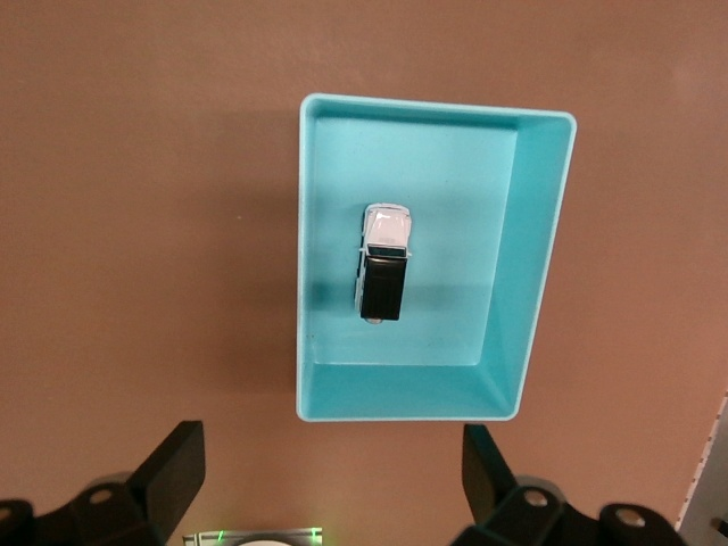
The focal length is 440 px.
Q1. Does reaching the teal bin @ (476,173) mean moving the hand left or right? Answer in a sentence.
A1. That's right.

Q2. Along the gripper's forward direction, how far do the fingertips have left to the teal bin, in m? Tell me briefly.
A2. About 0.341 metres, forward only.

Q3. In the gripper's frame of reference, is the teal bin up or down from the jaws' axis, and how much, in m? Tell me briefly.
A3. 0.134 metres up relative to the gripper axis.

